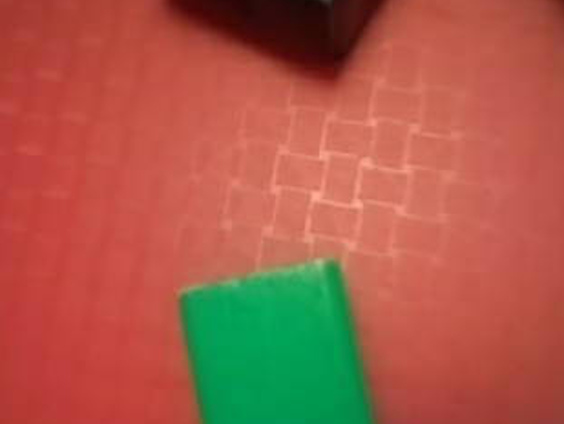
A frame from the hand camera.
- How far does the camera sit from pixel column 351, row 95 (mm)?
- approx. 125 millimeters
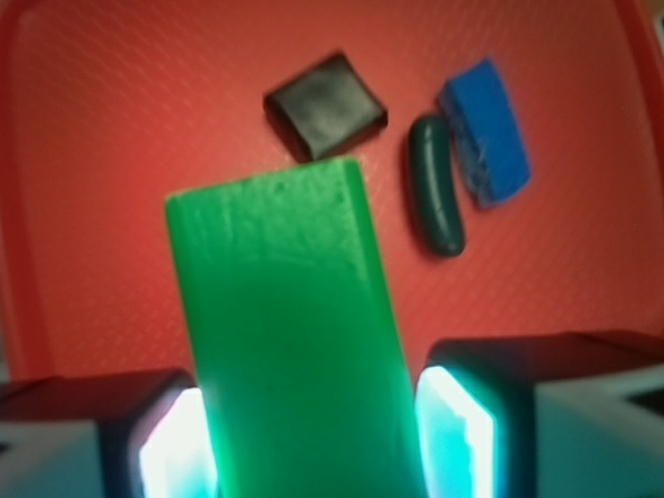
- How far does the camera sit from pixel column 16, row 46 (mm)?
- approx. 189 millimeters
